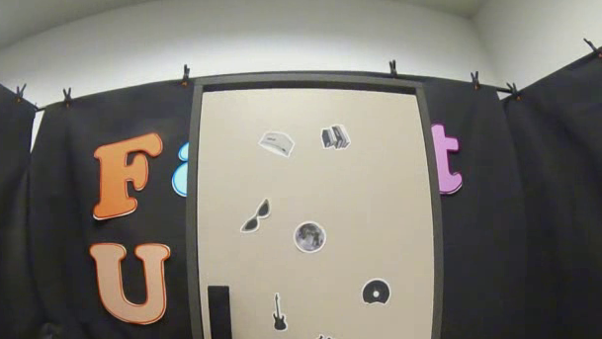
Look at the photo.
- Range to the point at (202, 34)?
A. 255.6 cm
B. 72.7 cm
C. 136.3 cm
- C
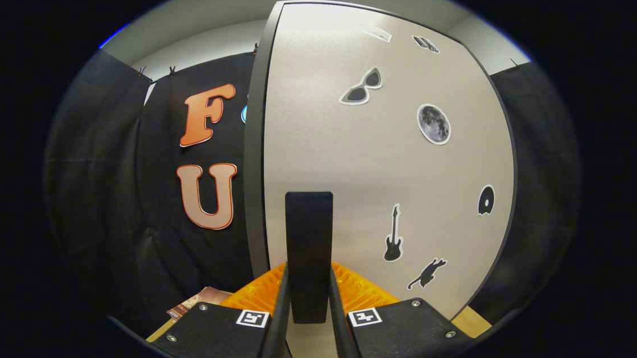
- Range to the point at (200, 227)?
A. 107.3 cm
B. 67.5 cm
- B
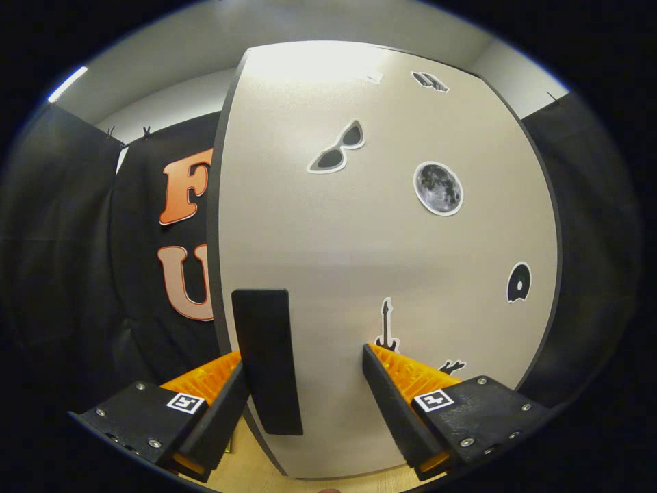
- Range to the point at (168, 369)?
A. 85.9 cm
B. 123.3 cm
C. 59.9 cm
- C
